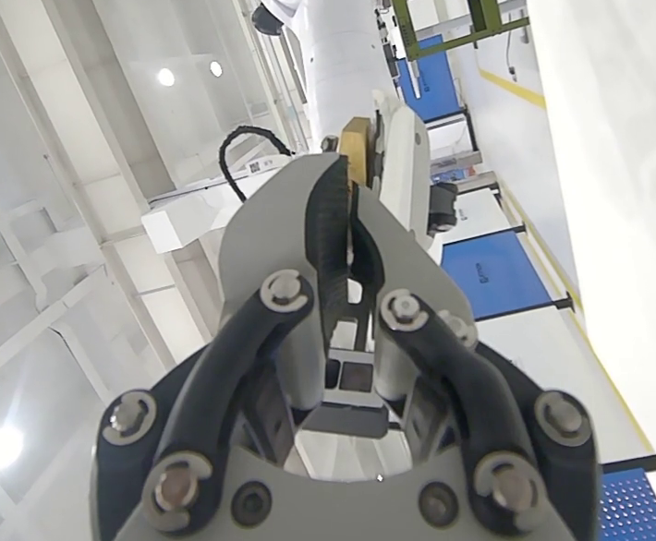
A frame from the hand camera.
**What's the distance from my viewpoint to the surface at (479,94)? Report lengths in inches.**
185.6

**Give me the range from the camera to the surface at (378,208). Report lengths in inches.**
4.7

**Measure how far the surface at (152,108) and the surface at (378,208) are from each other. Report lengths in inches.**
198.8

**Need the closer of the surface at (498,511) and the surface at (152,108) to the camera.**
surface at (498,511)

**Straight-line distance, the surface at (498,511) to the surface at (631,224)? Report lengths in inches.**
19.1

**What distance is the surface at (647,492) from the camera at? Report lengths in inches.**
85.0

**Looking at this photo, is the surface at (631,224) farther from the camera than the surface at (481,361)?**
yes

